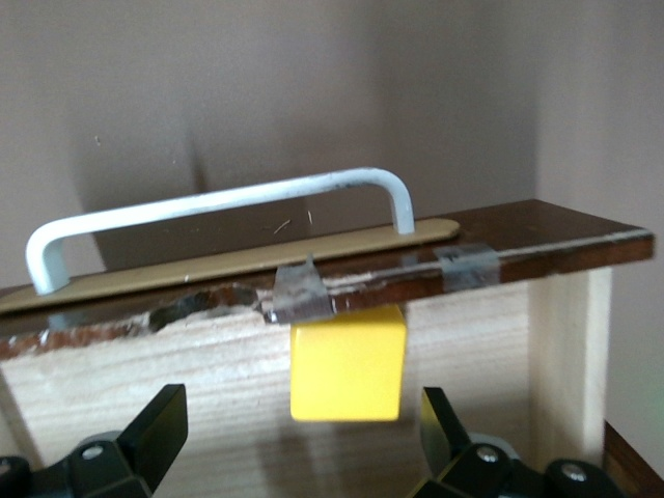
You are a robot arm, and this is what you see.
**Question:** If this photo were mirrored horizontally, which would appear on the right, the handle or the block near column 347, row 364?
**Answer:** the handle

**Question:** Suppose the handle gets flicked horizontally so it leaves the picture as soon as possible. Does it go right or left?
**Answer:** left

